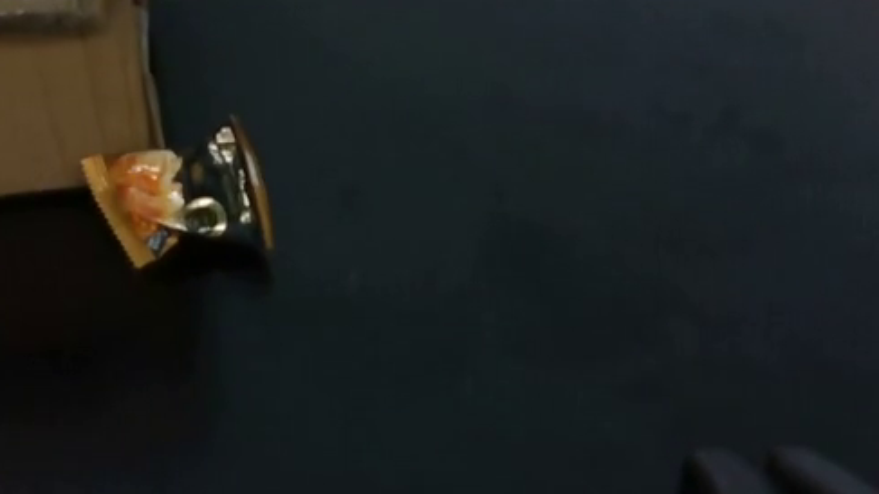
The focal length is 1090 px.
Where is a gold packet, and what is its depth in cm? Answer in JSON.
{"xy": [161, 197], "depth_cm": 46.3}
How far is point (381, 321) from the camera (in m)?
0.433
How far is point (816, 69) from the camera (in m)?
0.564
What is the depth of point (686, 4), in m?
0.616
